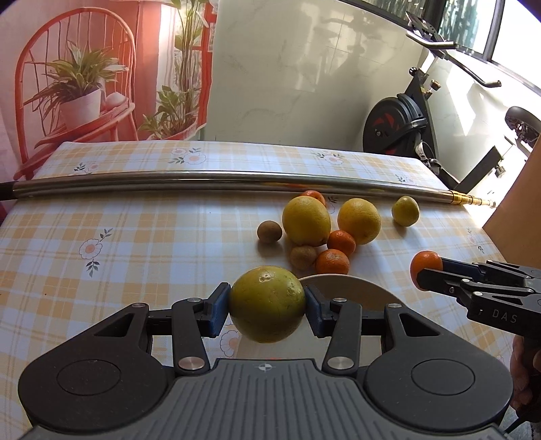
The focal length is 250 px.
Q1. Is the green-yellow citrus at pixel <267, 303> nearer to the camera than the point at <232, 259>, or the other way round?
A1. green-yellow citrus at pixel <267, 303>

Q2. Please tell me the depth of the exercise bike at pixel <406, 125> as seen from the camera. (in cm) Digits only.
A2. 100.9

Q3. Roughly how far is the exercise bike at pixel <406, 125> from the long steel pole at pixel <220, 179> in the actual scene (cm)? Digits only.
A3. 108.8

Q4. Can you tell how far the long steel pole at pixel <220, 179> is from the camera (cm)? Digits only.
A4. 33.8

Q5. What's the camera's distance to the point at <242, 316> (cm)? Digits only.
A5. 12.4

